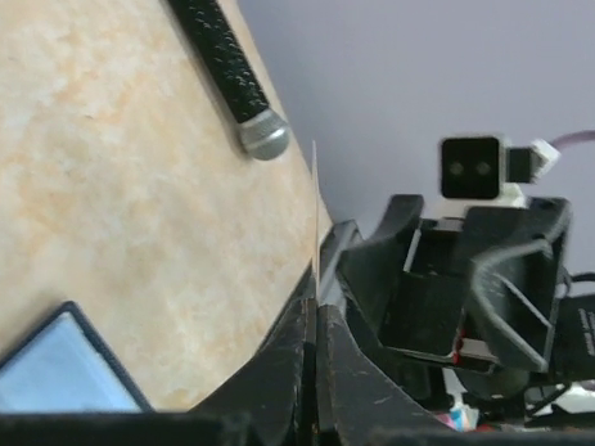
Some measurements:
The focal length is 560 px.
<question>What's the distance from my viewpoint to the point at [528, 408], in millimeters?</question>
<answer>402</answer>
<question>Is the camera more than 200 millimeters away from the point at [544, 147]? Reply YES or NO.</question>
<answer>YES</answer>
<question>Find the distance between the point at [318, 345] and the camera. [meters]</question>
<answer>0.108</answer>
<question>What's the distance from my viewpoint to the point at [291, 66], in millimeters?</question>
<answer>724</answer>
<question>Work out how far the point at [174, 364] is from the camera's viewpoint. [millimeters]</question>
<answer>418</answer>
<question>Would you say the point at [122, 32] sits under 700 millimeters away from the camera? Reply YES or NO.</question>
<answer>YES</answer>
